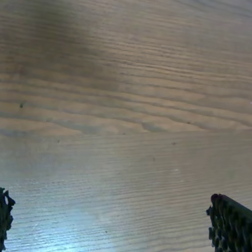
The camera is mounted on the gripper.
Question: Work out how far the point at (96, 25) is from the camera's viewpoint. In inches, please.
Answer: roughly 11.4 inches

Question: Which is at a greater distance from the camera, the point at (29, 62) or the point at (120, 115)?
Answer: the point at (120, 115)

Question: Distance of the point at (231, 81) from camera < 22 inches? Yes or no?
Answer: yes

Question: Seen from the camera, which is farther off, the point at (225, 143) or the point at (106, 93)?
Answer: the point at (225, 143)

Question: What is the depth value of the point at (85, 92) (inches)?
Answer: roughly 10.9 inches

Question: In three-dimensional space, how far apart are the point at (231, 81) and the point at (85, 92) (inches)?
Answer: roughly 9.7 inches

